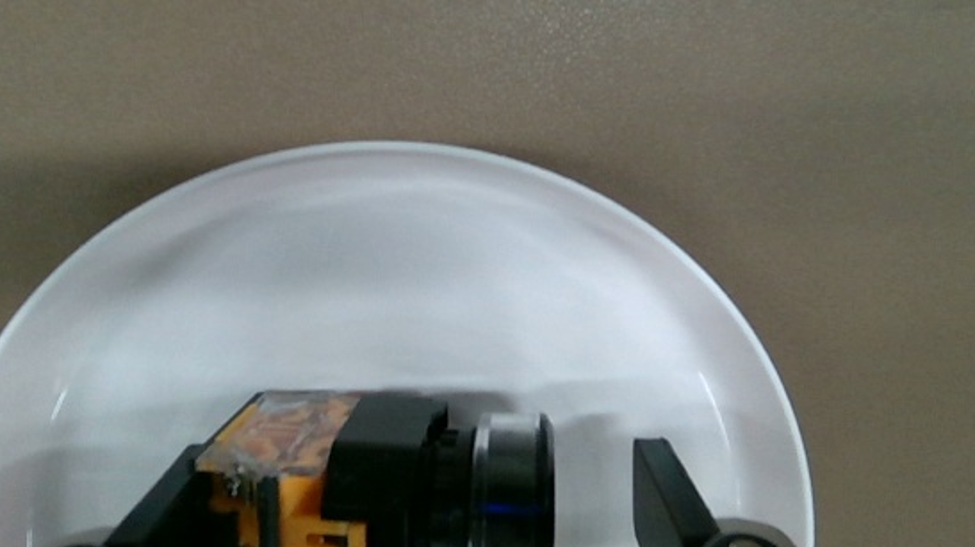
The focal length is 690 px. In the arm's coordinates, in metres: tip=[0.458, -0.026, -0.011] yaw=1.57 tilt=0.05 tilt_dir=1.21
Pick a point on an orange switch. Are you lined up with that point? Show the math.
Orange switch: pixel (384, 494)
Going straight down, the gripper lands at: (428, 453)
Offset right in the picture ≈ -0.008 m
Offset up in the picture ≈ 0.012 m (as if seen from straight overhead; perspective puts the point's pixel below the landing spot)
Picture right, in the arm's axes = (cos(yaw), sin(yaw)) = (cos(1.57), sin(1.57)) = (0.001, 1.000)
Picture up, in the arm's axes = (-sin(yaw), cos(yaw)) = (-1.000, 0.001)
Move = offset right * picture right + offset up * picture up = -0.008 * (0.001, 1.000) + 0.012 * (-1.000, 0.001) = (-0.012, -0.008) m
Goal = tip + move = (0.458, -0.026) + (-0.012, -0.008) = (0.446, -0.034) m
Length of the move = sqrt((-0.012)^2 + (-0.008)^2) = 0.014 m
Lined up (within 0.02 m)? 0.014 < 0.02, so yes
